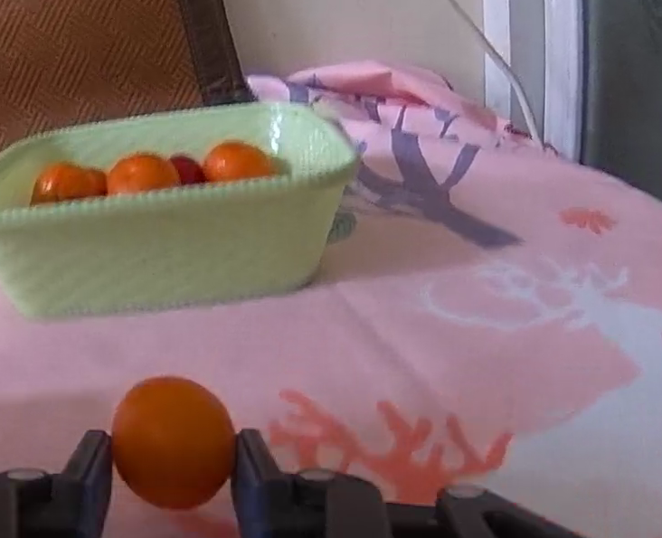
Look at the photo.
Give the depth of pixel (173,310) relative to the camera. Somewhere near 26cm.
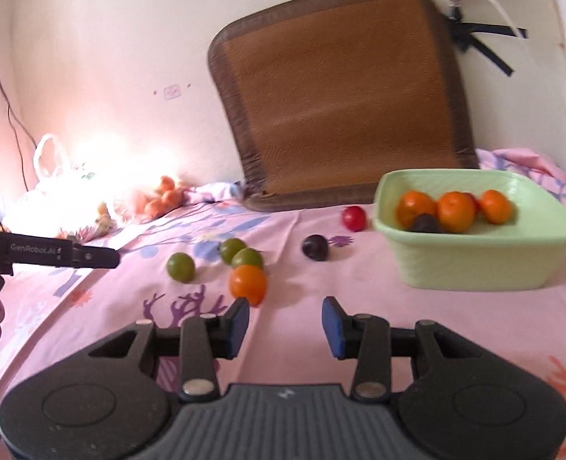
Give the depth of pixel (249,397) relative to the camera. Somewhere near 5cm.
